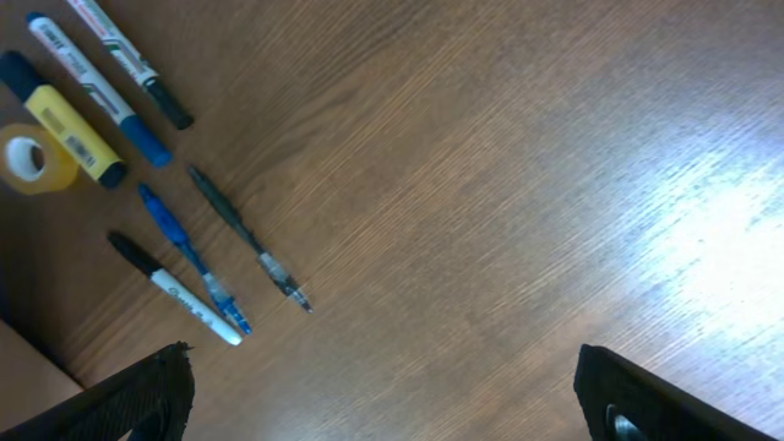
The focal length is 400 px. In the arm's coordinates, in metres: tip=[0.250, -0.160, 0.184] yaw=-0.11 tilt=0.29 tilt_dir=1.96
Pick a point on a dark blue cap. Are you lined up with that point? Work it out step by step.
Dark blue cap: pixel (135, 129)
Going straight down, the gripper lands at: (428, 222)
Offset right in the image ~ -0.217 m
Offset up in the image ~ 0.066 m
Image right, in the arm's axes = (cos(yaw), sin(yaw)) = (cos(-0.11), sin(-0.11)) = (0.994, -0.110)
Image up, in the arm's axes = (-sin(yaw), cos(yaw)) = (0.110, 0.994)
Move = offset right * image right + offset up * image up = -0.217 * (0.994, -0.110) + 0.066 * (0.110, 0.994) = (-0.208, 0.089) m
Goal = tip + move = (0.250, -0.160) + (-0.208, 0.089) = (0.042, -0.071) m
Distance to move = sqrt((-0.208)**2 + 0.089**2) = 0.226 m
Lined up (within 0.02 m)? 0.226 >= 0.02, so no
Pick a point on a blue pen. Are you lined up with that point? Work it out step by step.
Blue pen: pixel (173, 230)
Going straight down, the gripper lands at: (428, 222)
Offset right in the image ~ -0.196 m
Offset up in the image ~ -0.012 m
Image right, in the arm's axes = (cos(yaw), sin(yaw)) = (cos(-0.11), sin(-0.11)) = (0.994, -0.110)
Image up, in the arm's axes = (-sin(yaw), cos(yaw)) = (0.110, 0.994)
Move = offset right * image right + offset up * image up = -0.196 * (0.994, -0.110) + (-0.012) * (0.110, 0.994) = (-0.196, 0.010) m
Goal = tip + move = (0.250, -0.160) + (-0.196, 0.010) = (0.054, -0.150) m
Distance to move = sqrt((-0.196)**2 + 0.010**2) = 0.196 m
Lined up (within 0.02 m)? 0.196 >= 0.02, so no
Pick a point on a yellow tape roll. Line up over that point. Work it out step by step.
Yellow tape roll: pixel (33, 179)
Going straight down, the gripper lands at: (428, 222)
Offset right in the image ~ -0.309 m
Offset up in the image ~ 0.027 m
Image right, in the arm's axes = (cos(yaw), sin(yaw)) = (cos(-0.11), sin(-0.11)) = (0.994, -0.110)
Image up, in the arm's axes = (-sin(yaw), cos(yaw)) = (0.110, 0.994)
Move = offset right * image right + offset up * image up = -0.309 * (0.994, -0.110) + 0.027 * (0.110, 0.994) = (-0.304, 0.061) m
Goal = tip + move = (0.250, -0.160) + (-0.304, 0.061) = (-0.054, -0.099) m
Distance to move = sqrt((-0.304)**2 + 0.061**2) = 0.310 m
Lined up before the move (within 0.02 m)? 0.310 >= 0.02, so no
